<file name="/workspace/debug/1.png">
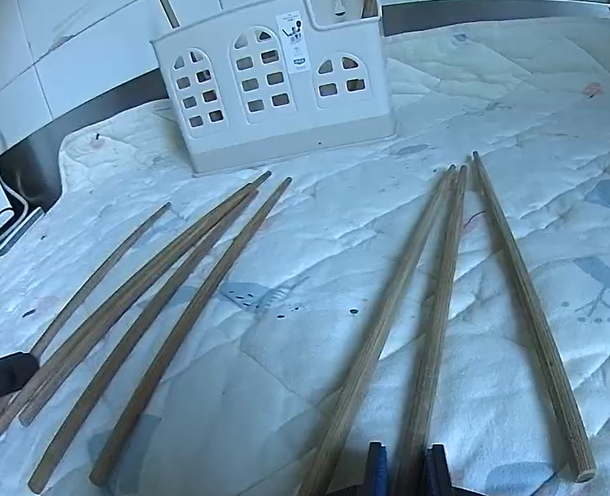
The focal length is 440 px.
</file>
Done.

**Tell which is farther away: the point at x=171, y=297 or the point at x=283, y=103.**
the point at x=283, y=103

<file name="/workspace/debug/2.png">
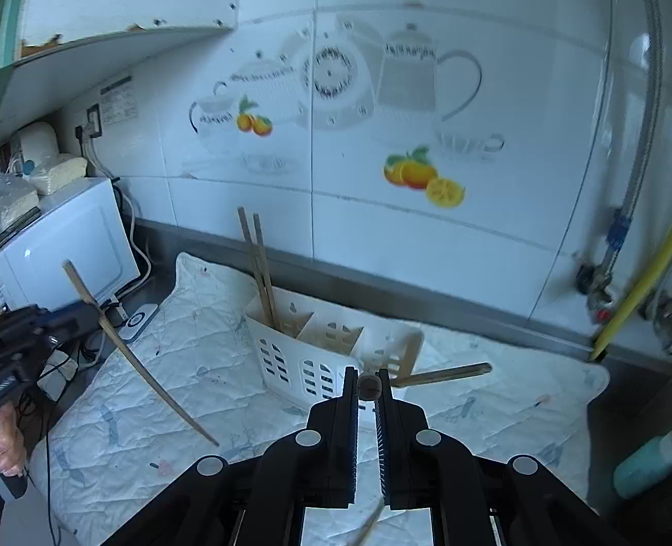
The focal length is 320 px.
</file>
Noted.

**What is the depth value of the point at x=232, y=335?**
19.7 in

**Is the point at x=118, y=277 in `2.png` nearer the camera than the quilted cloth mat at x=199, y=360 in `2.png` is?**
no

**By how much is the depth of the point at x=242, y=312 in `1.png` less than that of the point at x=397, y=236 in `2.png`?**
7.9 in

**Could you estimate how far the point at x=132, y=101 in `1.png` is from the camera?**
21.5 in

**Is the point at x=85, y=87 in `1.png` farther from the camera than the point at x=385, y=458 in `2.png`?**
yes

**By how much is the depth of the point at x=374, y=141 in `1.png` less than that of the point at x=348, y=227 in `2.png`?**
2.8 in

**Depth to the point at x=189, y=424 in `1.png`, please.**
6.0 in

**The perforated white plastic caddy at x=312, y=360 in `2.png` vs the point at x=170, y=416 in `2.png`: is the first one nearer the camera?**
yes

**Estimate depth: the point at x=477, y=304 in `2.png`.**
15.7 in

